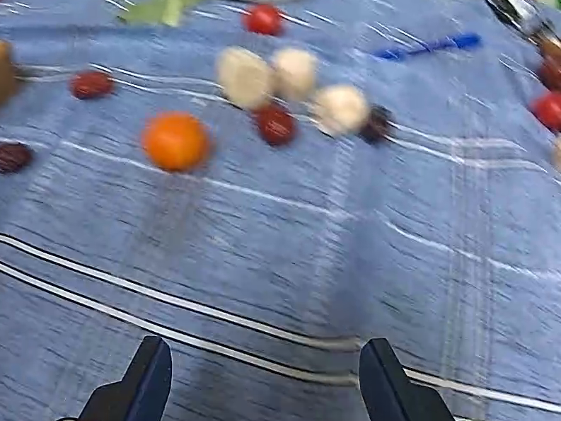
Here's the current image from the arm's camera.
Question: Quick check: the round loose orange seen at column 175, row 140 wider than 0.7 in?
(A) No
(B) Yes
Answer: B

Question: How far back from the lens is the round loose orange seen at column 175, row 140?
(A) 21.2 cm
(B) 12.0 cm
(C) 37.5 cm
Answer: A

